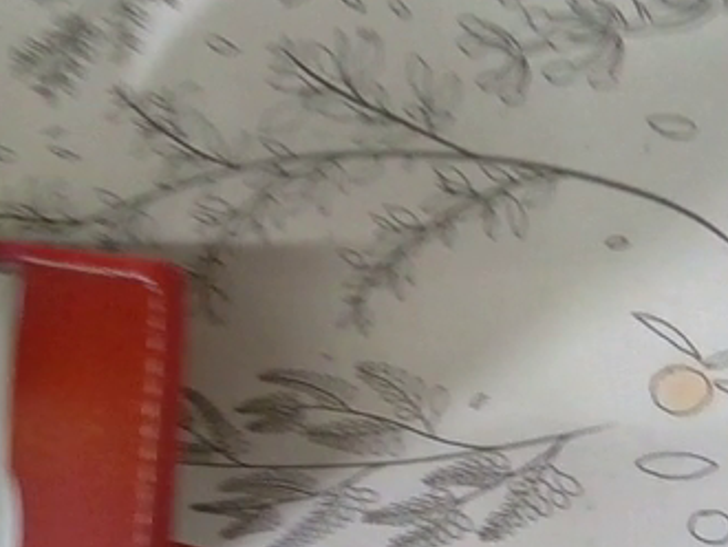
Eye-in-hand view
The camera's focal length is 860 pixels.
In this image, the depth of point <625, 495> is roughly 0.147 m.
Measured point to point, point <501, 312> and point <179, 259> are 0.059 m apart.
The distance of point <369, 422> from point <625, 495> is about 0.044 m.
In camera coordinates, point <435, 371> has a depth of 0.152 m.
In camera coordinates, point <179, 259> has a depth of 0.160 m.
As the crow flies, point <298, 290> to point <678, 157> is 0.066 m.
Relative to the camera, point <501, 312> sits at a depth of 0.150 m.
